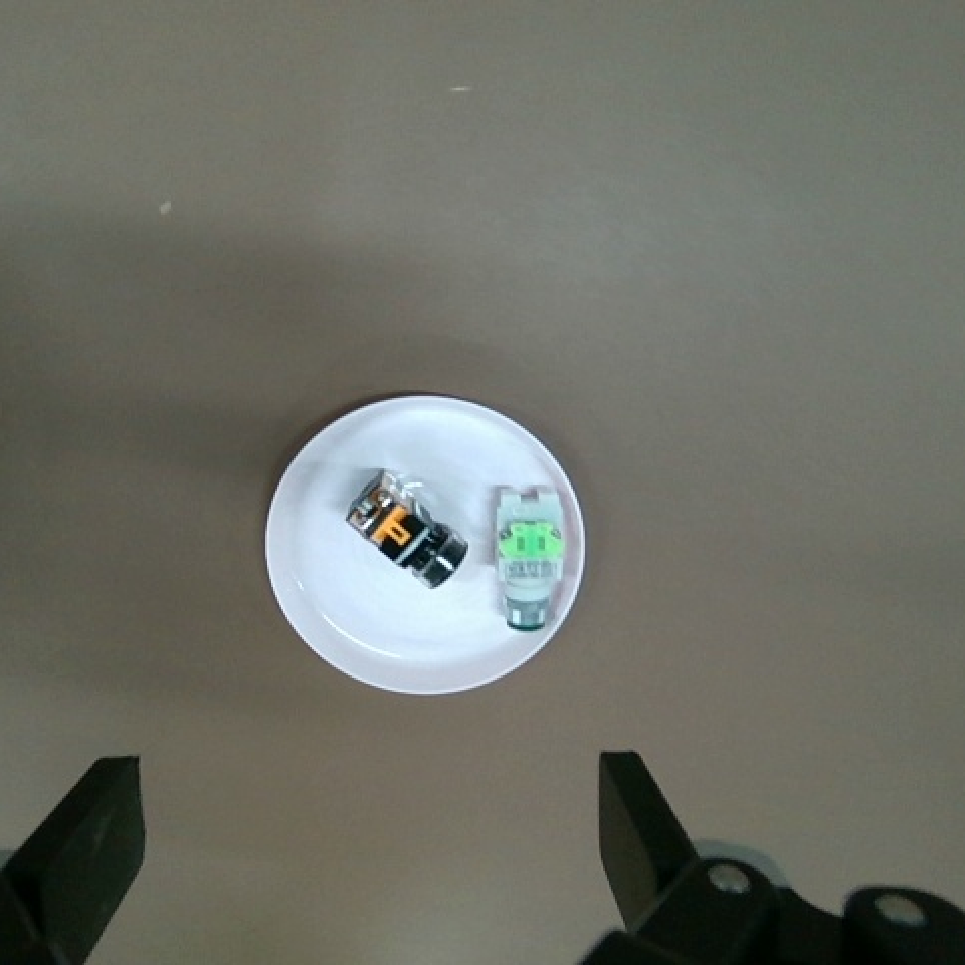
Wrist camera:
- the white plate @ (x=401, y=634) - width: 0.184 metres.
